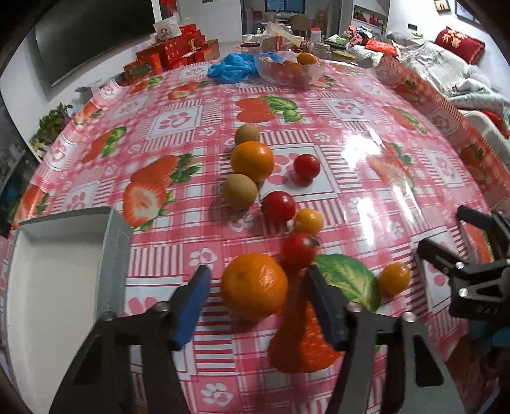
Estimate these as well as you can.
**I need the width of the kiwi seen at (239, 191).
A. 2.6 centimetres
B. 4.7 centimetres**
A

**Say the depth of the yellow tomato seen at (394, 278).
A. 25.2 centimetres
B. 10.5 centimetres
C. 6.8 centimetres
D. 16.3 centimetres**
B

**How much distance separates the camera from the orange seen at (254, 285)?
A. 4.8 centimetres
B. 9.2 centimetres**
B

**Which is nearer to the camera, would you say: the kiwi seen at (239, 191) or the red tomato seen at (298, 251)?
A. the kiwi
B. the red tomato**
B

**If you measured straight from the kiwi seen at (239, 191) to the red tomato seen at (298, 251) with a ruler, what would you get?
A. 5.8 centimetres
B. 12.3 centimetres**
A

